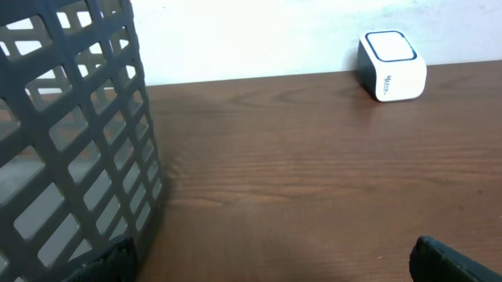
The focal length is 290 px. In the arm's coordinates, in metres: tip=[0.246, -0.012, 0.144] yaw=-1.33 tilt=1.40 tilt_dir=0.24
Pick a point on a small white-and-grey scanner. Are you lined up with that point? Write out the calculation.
Small white-and-grey scanner: pixel (392, 69)
Spot straight below the gripper: below the picture
Gap right in the picture ≈ 0.189 m
Gap up in the picture ≈ 0.384 m
Picture right, in the arm's axes = (cos(yaw), sin(yaw)) = (cos(-1.33), sin(-1.33)) = (0.238, -0.971)
Picture up, in the arm's axes = (-sin(yaw), cos(yaw)) = (0.971, 0.238)
Move = gap right × picture right + gap up × picture up = 0.189 × (0.238, -0.971) + 0.384 × (0.971, 0.238) = (0.418, -0.092) m
New position = tip + move = (0.246, -0.012) + (0.418, -0.092) = (0.664, -0.104) m
Length of the move = √(0.418² + (-0.092)²) = 0.428 m
Lined up (within 0.02 m)? 0.428 ≥ 0.02, so no
